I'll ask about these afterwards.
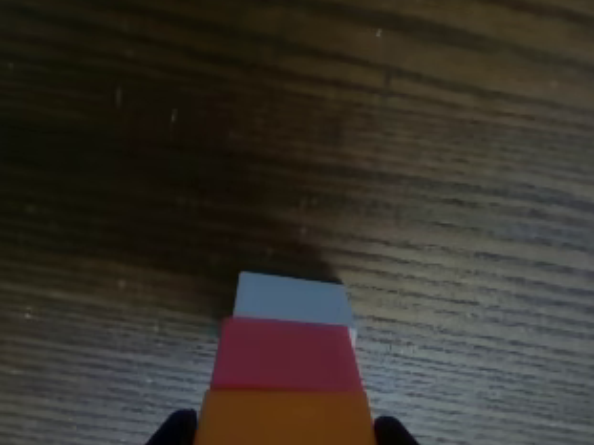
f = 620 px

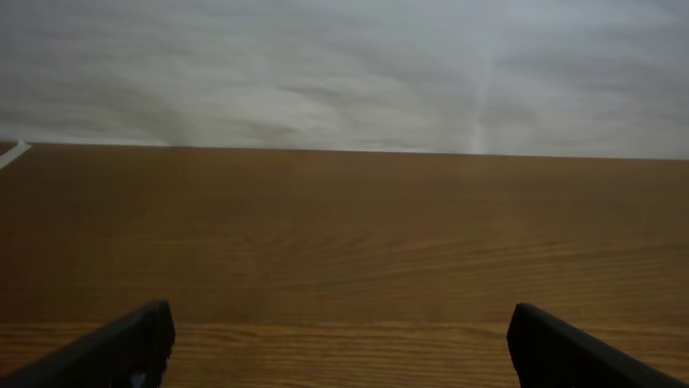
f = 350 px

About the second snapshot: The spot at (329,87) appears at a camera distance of 58.8 cm.
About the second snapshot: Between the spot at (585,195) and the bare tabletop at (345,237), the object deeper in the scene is the spot at (585,195).
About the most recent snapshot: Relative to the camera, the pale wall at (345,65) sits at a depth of 57.0 cm.
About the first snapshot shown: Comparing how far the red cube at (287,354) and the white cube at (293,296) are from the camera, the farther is the white cube.
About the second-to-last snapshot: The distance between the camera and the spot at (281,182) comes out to 14.6 cm.
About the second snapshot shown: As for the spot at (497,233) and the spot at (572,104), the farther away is the spot at (572,104).
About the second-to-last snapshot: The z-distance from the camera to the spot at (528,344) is 15.8 cm.
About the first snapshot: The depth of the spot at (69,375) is 15.6 cm.
